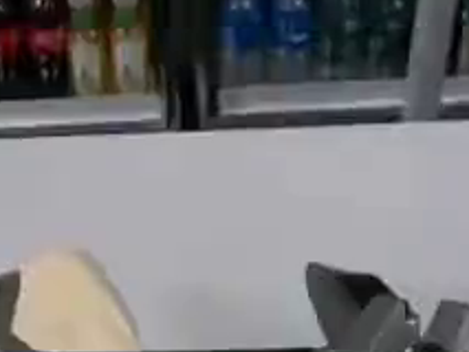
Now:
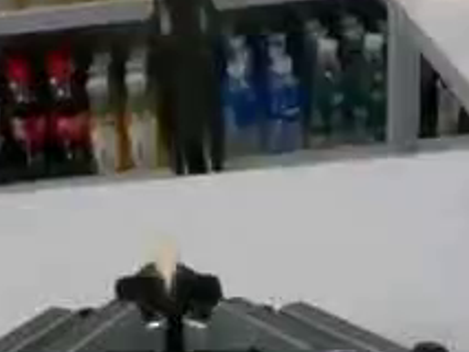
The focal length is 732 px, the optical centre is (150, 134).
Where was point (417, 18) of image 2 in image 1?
out of view
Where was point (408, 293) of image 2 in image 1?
out of view
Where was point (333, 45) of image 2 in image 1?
out of view
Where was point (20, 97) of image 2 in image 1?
out of view
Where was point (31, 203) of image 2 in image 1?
out of view
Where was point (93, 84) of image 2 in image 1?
out of view
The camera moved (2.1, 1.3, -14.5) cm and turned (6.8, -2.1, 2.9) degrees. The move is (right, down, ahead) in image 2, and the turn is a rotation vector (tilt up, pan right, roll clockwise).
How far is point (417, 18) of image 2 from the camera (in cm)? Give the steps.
Same point in image 1: out of view, so can't triangulate
Estimated depth ≈ 80.4 cm
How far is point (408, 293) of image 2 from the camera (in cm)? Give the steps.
Same point in image 1: out of view, so can't triangulate
Estimated depth ≈ 39.7 cm
